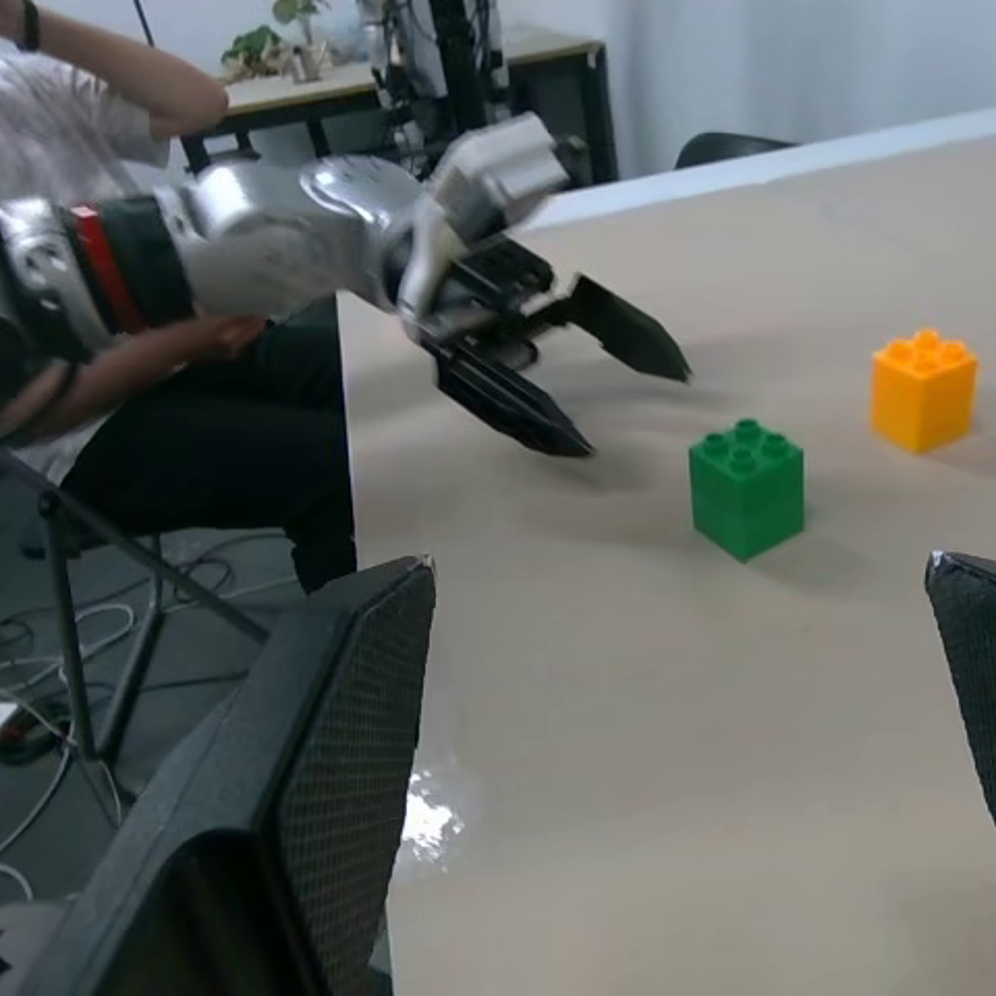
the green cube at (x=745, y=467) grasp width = 0.039 m
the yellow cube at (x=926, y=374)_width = 0.040 m
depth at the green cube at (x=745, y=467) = 0.279 m
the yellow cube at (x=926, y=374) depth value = 0.324 m
